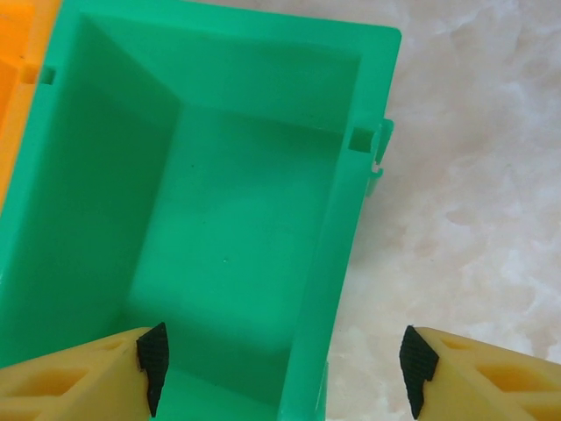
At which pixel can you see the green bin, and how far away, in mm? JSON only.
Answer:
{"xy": [228, 210], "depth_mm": 187}

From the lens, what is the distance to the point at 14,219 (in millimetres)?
119

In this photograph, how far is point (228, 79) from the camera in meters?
0.148

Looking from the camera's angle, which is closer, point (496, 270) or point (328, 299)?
point (328, 299)

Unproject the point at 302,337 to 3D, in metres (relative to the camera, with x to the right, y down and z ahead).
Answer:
(0.006, 0.036, 0.100)

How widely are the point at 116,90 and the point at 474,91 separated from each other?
16.7cm

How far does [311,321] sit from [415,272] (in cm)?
8.8

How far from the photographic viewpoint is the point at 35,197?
0.122 m

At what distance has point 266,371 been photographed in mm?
176

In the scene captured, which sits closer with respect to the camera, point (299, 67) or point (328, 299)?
point (328, 299)

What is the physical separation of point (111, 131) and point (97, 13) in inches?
1.79

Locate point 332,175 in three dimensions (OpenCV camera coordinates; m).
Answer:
(0.027, -0.020, 0.177)

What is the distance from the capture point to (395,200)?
0.171 metres

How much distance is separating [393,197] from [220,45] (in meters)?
0.106

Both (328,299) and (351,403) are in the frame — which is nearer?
(328,299)

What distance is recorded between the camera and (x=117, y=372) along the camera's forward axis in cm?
6.8

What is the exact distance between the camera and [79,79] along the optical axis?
0.127 metres

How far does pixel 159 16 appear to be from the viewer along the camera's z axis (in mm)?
116
